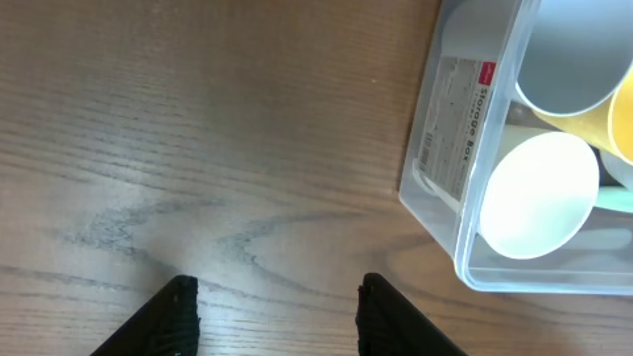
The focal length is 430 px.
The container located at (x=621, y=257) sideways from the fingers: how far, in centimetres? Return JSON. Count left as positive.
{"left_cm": -32}
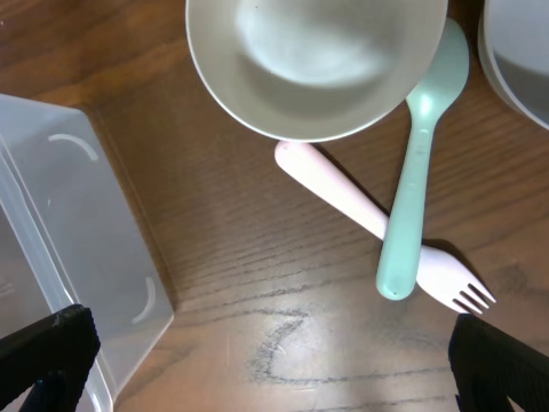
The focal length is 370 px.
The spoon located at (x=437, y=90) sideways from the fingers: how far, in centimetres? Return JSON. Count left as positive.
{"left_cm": -9}
